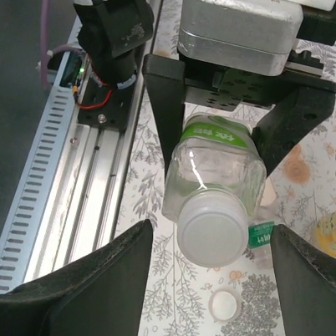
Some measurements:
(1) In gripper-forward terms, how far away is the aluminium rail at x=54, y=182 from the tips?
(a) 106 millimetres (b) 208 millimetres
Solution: (b)
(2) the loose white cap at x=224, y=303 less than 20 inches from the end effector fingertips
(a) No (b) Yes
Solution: (b)
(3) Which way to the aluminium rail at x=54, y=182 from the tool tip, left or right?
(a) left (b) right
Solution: (a)
